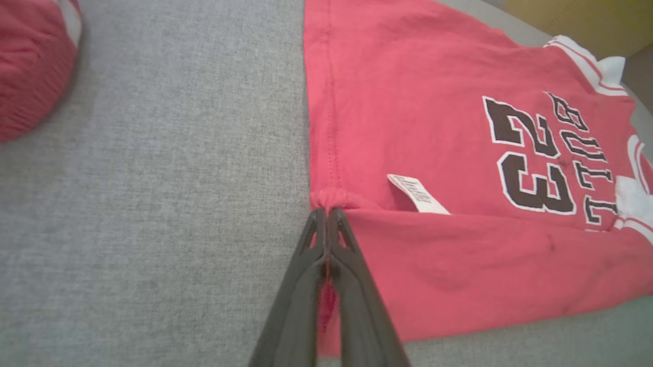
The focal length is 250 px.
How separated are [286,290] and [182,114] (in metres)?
0.102

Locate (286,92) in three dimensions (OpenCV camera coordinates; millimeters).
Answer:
(-23, -58, 141)

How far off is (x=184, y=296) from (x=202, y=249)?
19 millimetres

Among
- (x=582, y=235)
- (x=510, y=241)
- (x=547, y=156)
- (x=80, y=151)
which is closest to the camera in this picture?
(x=80, y=151)

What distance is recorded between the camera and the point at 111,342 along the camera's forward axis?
0.089 metres

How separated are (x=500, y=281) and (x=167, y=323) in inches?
6.67

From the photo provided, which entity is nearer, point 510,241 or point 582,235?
point 510,241

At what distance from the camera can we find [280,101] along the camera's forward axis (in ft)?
0.453

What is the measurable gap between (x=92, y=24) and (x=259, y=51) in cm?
8.5

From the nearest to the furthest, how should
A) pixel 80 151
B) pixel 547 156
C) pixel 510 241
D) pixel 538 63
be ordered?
pixel 80 151 → pixel 510 241 → pixel 547 156 → pixel 538 63

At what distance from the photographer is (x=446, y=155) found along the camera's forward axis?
0.161m

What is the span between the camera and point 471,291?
0.136 m

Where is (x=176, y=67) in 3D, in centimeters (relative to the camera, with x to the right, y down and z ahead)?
(-7.7, -6.6, 12.6)

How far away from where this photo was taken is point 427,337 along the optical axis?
126 millimetres

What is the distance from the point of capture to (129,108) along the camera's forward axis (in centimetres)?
11.2

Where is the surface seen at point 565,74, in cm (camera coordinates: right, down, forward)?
(25.5, -12.9, 25.3)

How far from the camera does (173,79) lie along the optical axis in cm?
12.3

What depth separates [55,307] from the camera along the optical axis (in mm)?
86

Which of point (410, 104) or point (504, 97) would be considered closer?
point (410, 104)

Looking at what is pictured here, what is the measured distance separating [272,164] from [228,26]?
0.300 ft

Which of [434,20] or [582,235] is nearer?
[582,235]

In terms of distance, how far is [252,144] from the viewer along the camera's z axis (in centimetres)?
12.5

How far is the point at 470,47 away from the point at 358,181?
0.172 metres
